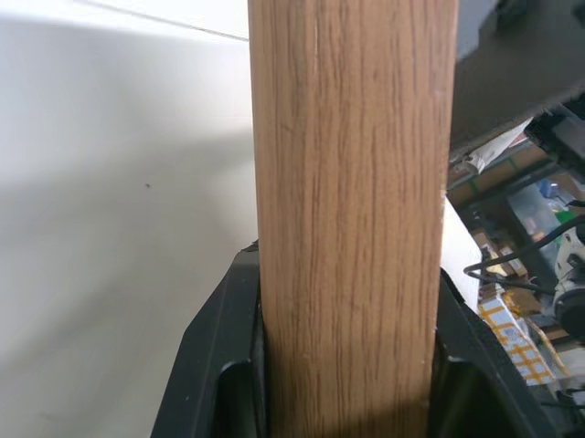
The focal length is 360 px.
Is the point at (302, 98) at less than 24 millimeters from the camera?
no
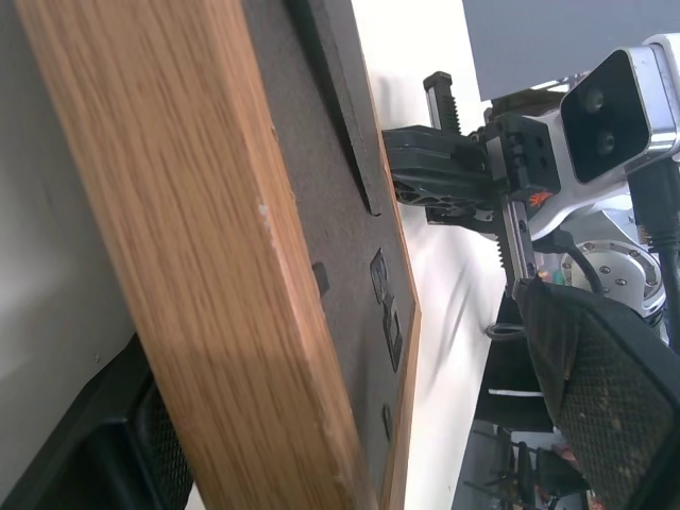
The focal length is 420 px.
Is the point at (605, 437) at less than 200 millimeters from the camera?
yes
